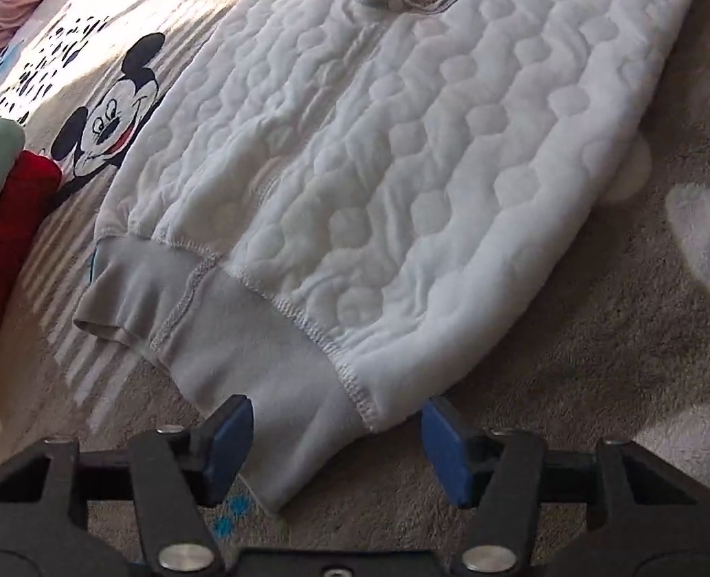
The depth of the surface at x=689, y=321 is 16.1 cm.
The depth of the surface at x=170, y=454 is 8.7 cm.
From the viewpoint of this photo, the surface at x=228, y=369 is 22.7 cm away.
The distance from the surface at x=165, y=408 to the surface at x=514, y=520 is 21.2 cm.
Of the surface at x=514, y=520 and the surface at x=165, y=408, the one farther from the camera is the surface at x=165, y=408.
